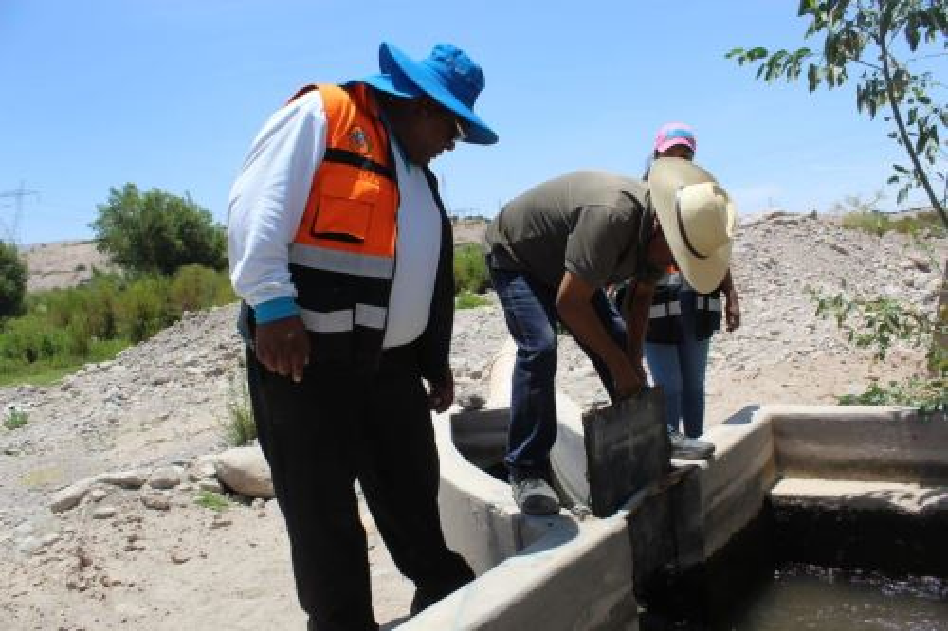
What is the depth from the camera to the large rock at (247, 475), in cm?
509.0
